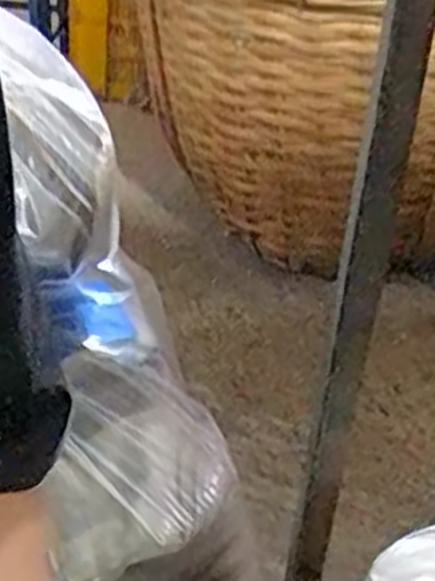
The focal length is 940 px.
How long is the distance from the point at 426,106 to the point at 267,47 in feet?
0.749

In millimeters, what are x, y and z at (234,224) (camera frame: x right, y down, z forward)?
(25, -93, 1328)

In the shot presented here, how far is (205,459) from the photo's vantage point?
28.42 inches

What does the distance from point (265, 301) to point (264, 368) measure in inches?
4.39

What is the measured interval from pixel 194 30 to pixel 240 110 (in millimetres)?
120

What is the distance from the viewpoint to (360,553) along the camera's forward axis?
954mm

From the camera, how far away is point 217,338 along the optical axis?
1.360m

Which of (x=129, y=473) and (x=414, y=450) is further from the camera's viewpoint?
(x=414, y=450)

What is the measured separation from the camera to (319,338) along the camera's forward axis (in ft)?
4.184

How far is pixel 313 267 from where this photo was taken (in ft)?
4.126

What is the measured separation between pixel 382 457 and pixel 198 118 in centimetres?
52.9

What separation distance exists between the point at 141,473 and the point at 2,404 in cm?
38.1

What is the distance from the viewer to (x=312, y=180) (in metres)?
1.182

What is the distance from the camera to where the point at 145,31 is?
1351 millimetres

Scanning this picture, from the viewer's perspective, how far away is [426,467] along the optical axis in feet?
3.428

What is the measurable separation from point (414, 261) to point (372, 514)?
0.463 meters

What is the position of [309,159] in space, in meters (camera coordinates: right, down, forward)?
(0.116, -0.162, 1.174)

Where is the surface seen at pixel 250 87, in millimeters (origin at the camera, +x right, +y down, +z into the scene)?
(43, -254, 1188)

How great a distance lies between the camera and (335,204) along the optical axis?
117.4cm
